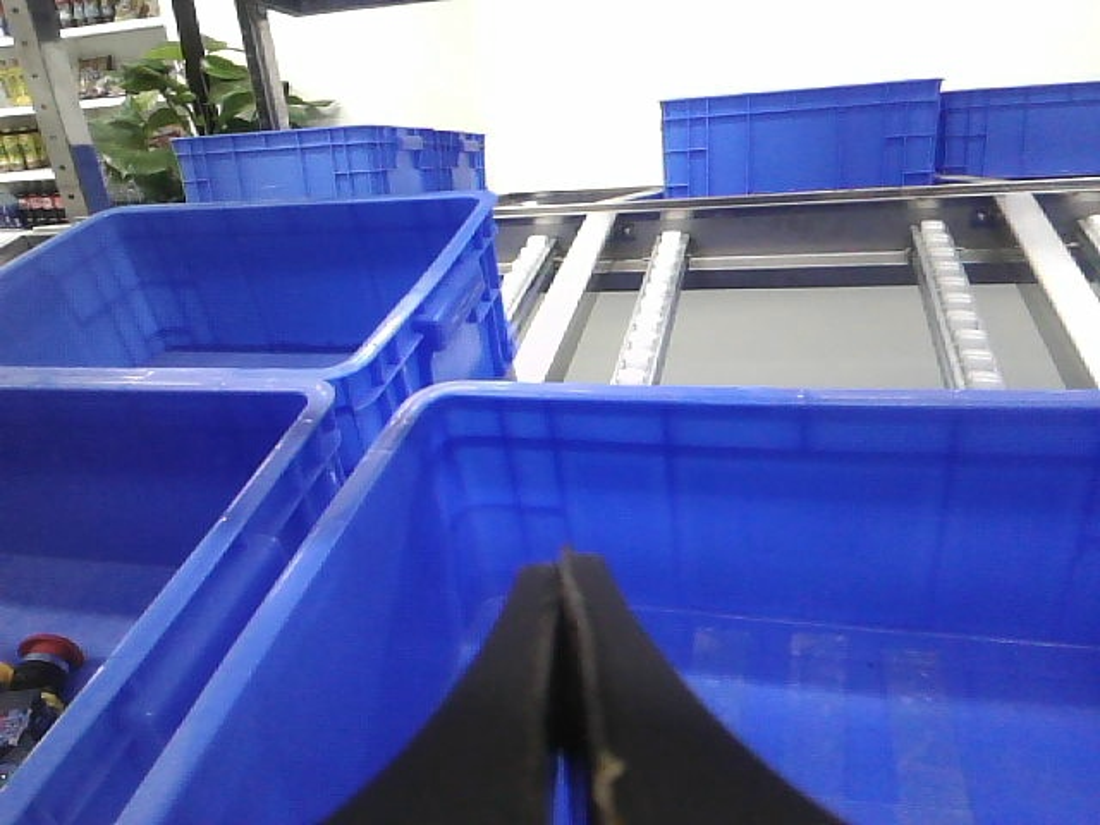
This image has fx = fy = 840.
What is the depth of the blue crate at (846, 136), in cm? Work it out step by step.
True span ≈ 42.4 cm
Opposite edges: (663, 146), (936, 131)
Apparent span = sqrt((936 - 663)^2 + (146 - 131)^2) = 273 px
Depth = focal length * true span / apparent span = 840 * 42.4 / 273 = 130.5 cm
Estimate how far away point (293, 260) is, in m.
0.841
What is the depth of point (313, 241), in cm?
82.4
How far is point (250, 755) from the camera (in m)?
0.320
